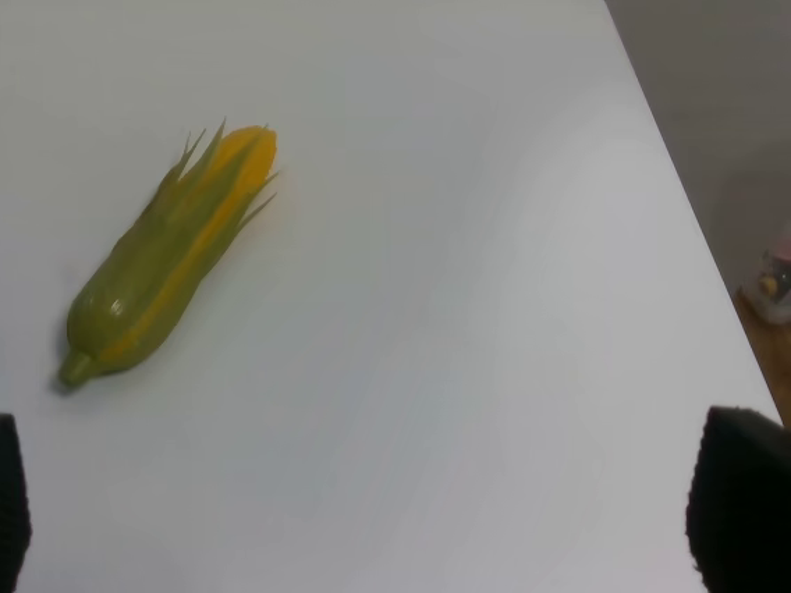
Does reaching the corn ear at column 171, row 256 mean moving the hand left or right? left
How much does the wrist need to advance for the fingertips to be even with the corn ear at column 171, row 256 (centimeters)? 31.9
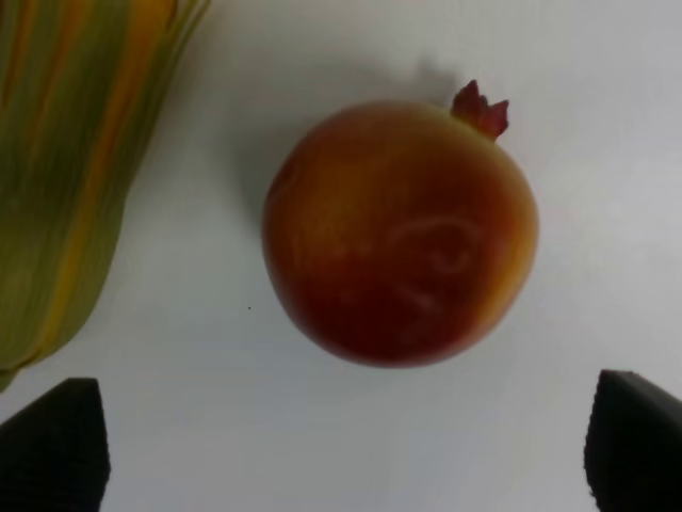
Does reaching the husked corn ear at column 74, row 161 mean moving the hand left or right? left
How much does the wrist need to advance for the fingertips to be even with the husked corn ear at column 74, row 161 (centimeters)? 9.4
